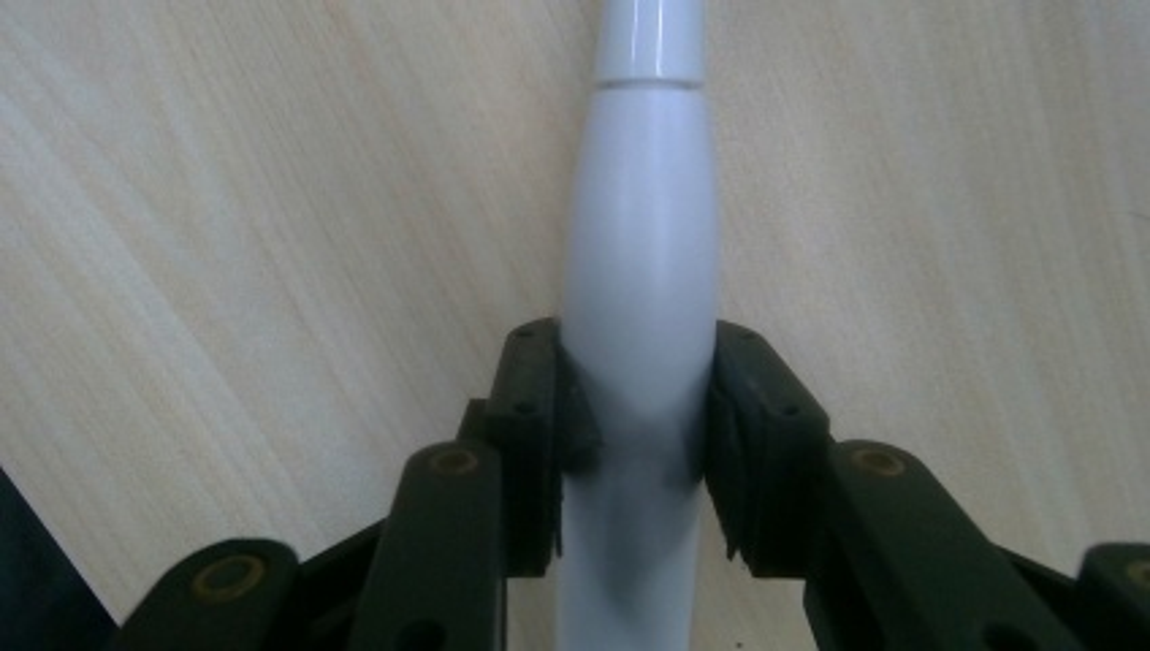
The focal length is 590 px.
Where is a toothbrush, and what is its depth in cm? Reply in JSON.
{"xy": [636, 326], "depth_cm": 8.3}
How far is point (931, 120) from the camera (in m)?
0.115
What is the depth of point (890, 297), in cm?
12.2
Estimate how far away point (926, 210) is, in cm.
11.9
